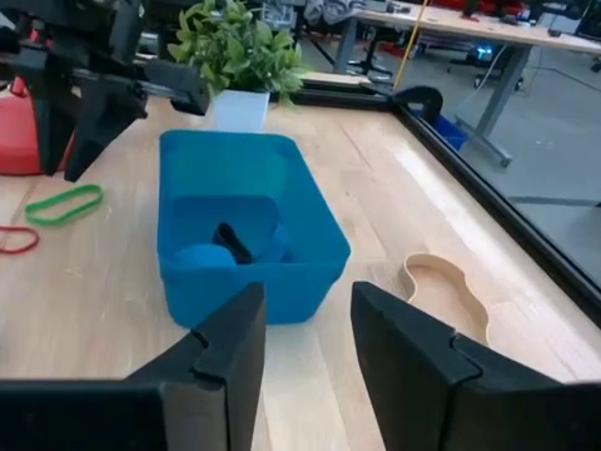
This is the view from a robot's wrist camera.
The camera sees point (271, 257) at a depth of 35.3 cm.
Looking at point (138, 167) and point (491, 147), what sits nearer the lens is point (138, 167).
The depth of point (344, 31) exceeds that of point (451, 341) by 221.6 cm.
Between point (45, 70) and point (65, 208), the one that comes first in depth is point (45, 70).
